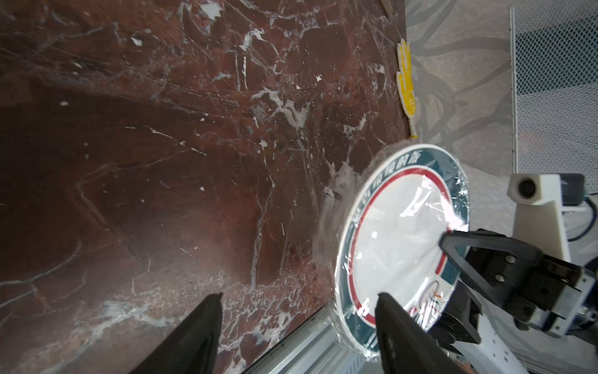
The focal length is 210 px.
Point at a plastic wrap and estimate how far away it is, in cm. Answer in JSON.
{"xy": [401, 204], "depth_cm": 19.5}
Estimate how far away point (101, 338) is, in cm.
14.1
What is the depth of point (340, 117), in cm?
34.6
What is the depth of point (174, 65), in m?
0.175
